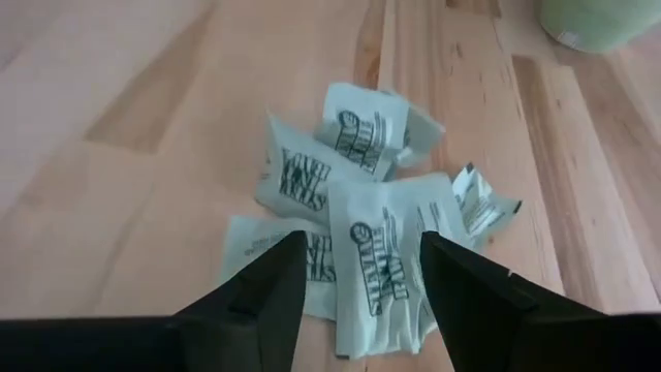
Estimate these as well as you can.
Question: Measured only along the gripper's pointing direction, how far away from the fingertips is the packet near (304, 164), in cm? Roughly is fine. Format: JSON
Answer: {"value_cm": 3}

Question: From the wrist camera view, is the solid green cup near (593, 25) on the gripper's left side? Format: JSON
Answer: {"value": false}

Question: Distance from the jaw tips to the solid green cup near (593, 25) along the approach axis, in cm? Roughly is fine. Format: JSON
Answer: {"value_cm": 15}

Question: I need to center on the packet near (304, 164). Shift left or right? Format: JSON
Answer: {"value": "left"}

